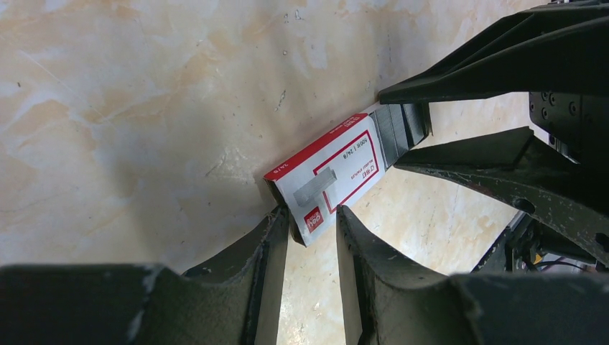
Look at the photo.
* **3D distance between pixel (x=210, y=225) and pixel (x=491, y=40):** 0.168 m
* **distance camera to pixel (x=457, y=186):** 0.271 m
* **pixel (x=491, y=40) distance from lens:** 0.161 m
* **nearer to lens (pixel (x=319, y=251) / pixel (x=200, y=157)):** pixel (x=200, y=157)
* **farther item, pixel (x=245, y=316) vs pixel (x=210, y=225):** pixel (x=210, y=225)
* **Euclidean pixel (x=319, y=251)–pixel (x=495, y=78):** 0.119 m
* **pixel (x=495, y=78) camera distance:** 0.125 m
